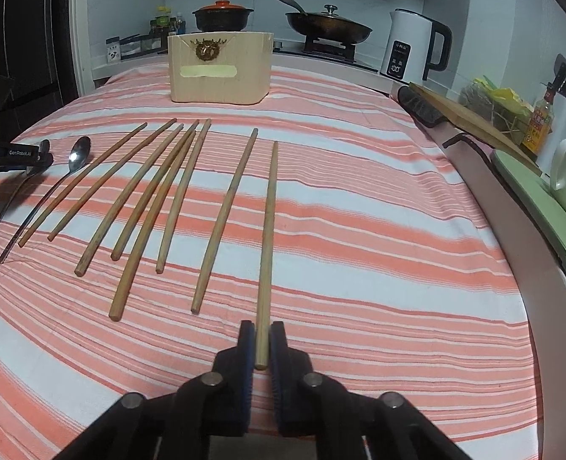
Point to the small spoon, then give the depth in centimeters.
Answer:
(77,157), 21.5 centimeters

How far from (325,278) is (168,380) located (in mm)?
104

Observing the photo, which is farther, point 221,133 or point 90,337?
point 221,133

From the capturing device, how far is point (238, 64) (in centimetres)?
33.5

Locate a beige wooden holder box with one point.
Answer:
(221, 68)

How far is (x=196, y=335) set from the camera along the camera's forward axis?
0.116 metres

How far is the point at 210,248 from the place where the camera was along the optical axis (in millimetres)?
158

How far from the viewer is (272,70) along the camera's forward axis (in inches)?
23.98

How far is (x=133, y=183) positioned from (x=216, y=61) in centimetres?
26.2

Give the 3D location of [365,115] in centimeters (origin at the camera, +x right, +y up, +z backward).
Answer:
(14.6, 20.2, -40.5)

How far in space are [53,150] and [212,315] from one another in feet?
1.196

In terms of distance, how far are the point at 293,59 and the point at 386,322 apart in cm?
72.1

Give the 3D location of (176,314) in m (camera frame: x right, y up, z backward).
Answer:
(-0.056, -0.044, -0.122)

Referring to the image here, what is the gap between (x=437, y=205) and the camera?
232mm

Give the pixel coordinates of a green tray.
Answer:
(552, 216)

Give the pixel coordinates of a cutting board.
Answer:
[472,115]

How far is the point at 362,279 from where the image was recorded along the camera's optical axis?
0.155 m

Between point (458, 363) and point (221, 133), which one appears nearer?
point (458, 363)

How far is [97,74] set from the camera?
2.135 feet

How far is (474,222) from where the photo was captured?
21.4cm

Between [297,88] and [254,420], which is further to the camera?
[297,88]

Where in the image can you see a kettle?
(413, 47)
